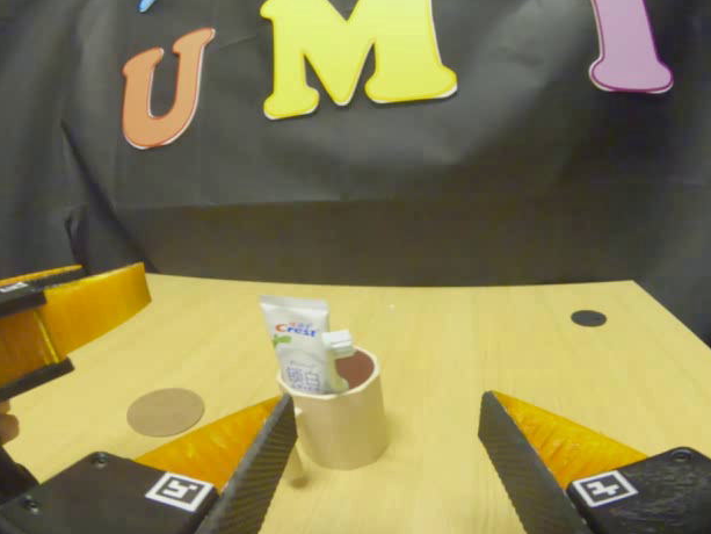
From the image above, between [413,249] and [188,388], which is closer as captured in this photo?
[188,388]

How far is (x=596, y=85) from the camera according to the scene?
40.1 cm

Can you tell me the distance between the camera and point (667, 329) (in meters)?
0.36

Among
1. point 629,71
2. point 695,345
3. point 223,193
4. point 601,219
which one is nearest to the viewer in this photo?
point 695,345

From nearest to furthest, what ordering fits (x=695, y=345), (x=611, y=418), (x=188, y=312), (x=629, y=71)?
(x=611, y=418)
(x=695, y=345)
(x=629, y=71)
(x=188, y=312)

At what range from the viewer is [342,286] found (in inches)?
27.23

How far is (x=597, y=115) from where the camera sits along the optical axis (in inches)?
16.73

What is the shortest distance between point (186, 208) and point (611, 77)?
2.703 feet

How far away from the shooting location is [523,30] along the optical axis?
1.352ft

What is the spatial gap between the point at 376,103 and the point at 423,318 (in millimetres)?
386

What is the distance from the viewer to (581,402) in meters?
0.29

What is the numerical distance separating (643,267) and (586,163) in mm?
246

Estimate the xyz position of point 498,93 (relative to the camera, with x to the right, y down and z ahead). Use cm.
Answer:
(20.8, -29.1, 46.5)

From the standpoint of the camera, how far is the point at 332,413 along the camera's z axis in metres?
0.23

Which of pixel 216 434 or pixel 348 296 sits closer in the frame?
pixel 216 434

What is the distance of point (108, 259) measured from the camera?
829mm

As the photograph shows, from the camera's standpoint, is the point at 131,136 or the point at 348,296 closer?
the point at 348,296

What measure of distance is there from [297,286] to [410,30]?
556 mm

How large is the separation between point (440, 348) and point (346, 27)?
594 mm

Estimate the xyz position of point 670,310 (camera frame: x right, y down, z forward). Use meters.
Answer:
(0.576, 0.107, 0.497)

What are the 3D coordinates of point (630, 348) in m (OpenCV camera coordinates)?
(0.331, 0.123, 0.353)

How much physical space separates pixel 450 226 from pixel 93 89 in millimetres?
989

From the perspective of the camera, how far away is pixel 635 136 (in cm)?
41.8
